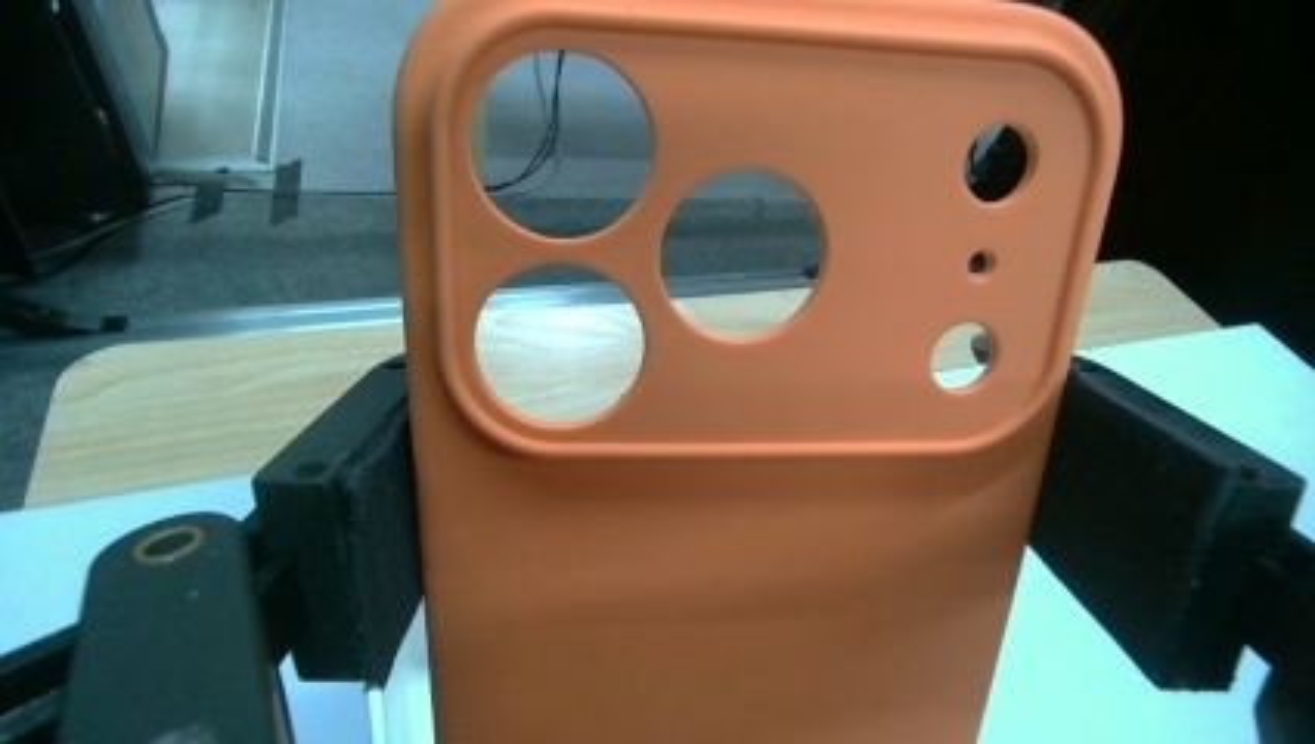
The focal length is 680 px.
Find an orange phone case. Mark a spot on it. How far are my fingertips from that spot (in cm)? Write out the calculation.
Where the fingertips would meet: pixel (717, 384), depth: about 11.2 cm
Orange phone case: pixel (745, 451), depth: about 7.8 cm
Forward = object depth - fingertip depth = 7.8 - 11.2 = -3.4 cm
Right of the fingertips: about 0.0 cm
Down from the fingertips: about 0.7 cm
Distance = sqrt(forward^2 + right^2 + down^2) = sqrt((-3.4)^2 + 0.0^2 + 0.7^2) = 3.5 cm
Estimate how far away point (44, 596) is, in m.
0.238
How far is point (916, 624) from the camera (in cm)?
8.9
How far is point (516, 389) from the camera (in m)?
0.369
